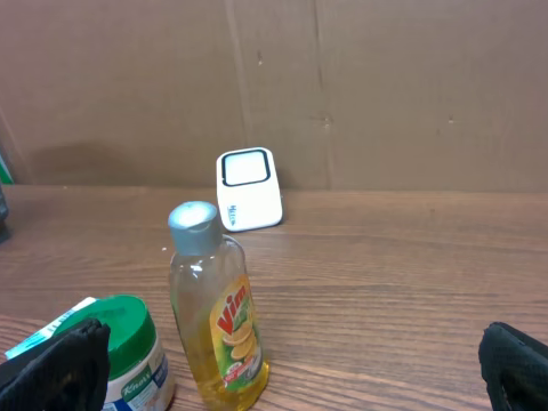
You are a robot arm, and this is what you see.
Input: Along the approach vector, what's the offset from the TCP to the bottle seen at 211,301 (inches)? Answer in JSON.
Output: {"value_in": 4.7}
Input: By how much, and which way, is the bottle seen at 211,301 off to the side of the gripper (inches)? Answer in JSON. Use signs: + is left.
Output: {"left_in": 2.4}
